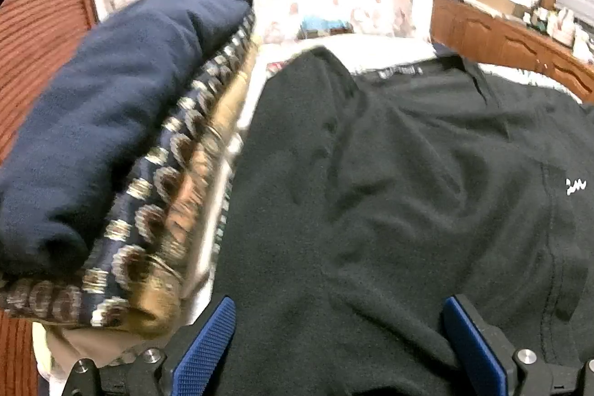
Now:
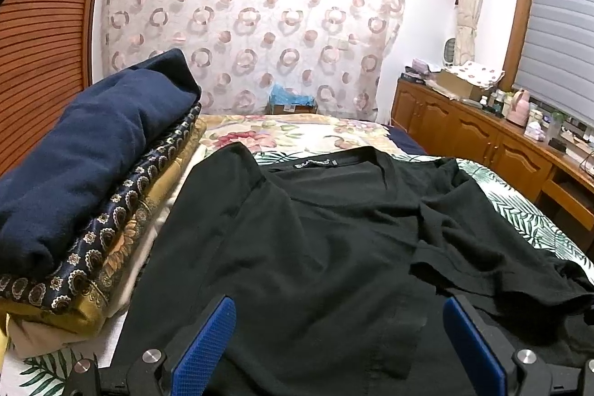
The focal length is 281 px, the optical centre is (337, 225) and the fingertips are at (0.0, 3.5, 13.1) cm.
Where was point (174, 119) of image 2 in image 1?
[230, 27]
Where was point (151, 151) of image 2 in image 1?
[207, 62]
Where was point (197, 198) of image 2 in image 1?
[284, 112]
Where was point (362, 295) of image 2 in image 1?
[517, 219]
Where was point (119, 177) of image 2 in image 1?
[171, 95]
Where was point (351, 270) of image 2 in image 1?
[499, 187]
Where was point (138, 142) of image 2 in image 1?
[192, 49]
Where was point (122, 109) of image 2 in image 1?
[166, 12]
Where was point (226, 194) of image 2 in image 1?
[321, 104]
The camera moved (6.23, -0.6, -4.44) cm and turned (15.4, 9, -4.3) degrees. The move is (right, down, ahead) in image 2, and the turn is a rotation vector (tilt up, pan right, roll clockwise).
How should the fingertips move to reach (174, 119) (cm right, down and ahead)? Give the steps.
In image 1: (230, 27)
Lens distortion: too large to triangulate
Estimated depth ≈ 23.0 cm
Right of the camera ≈ -16.1 cm
Down from the camera ≈ -10.5 cm
Offset = (right, down, depth) − fingertips = (-16.1, -10.5, 23.0) − (0.0, 3.5, 13.1) = (-16.1, -14.0, 9.9) cm
Between the fingers? no
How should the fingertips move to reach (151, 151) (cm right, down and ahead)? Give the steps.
In image 1: (207, 62)
Lens distortion: too large to triangulate
Estimated depth ≈ 20.1 cm
Right of the camera ≈ -16.4 cm
Down from the camera ≈ -6.6 cm
Offset = (right, down, depth) − fingertips = (-16.4, -6.6, 20.1) − (0.0, 3.5, 13.1) = (-16.4, -10.1, 7.0) cm
Between the fingers? no
